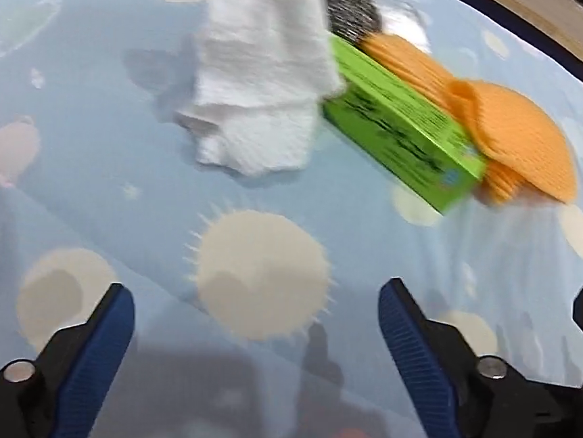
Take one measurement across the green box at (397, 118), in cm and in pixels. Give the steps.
True size ≈ 4.3 cm
Endpoints: (369, 154), (419, 93)
Apparent size = sqrt((419 - 369)^2 + (154 - 93)^2) = 79 px
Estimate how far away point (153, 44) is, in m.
0.253
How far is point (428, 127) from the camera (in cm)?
19.9
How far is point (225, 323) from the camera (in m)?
0.163
